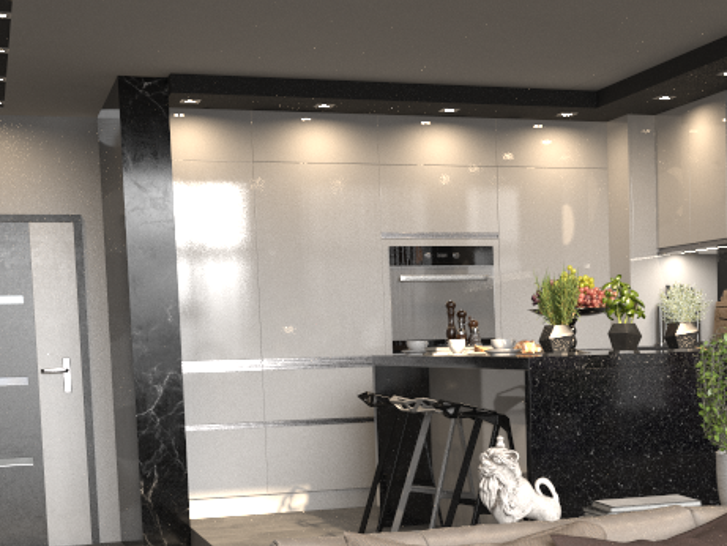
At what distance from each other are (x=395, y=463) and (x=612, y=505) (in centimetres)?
323

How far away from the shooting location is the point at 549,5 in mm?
6139

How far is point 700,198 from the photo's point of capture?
7897 mm

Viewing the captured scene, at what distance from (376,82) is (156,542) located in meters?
2.79

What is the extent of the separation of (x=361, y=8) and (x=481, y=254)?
2579 mm

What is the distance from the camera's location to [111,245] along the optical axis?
8.50 m

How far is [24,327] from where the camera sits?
28.8 feet

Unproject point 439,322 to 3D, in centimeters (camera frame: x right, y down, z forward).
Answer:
(46, 30, 836)

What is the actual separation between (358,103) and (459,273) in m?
1.20

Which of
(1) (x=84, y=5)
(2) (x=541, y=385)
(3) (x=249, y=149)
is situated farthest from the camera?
(3) (x=249, y=149)

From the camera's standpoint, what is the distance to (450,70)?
7563mm

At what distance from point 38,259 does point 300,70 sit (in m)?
2.33

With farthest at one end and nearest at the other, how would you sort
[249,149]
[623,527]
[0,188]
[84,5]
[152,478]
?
1. [0,188]
2. [249,149]
3. [152,478]
4. [84,5]
5. [623,527]

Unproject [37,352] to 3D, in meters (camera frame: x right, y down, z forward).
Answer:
(-2.00, 0.51, 8.79)

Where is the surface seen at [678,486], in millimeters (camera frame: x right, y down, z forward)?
(1233, 829, 5275)

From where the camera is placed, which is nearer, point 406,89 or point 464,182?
point 406,89

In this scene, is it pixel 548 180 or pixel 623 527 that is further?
pixel 548 180

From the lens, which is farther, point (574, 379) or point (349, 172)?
point (349, 172)

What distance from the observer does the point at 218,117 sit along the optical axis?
8105mm

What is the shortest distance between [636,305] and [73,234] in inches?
178

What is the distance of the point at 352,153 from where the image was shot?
8.29 meters

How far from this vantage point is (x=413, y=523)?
727cm

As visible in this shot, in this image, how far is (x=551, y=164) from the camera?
339 inches
